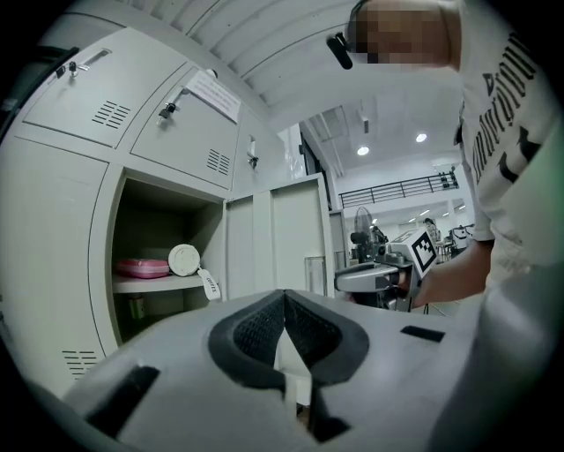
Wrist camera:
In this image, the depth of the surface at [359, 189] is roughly 18.4 feet.
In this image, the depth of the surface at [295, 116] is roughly 4.1 feet.
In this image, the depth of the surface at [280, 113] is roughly 4.1 feet.
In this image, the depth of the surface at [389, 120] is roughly 10.3 feet.
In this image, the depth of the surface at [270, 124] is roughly 4.5 feet.
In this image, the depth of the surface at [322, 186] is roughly 0.8 feet.
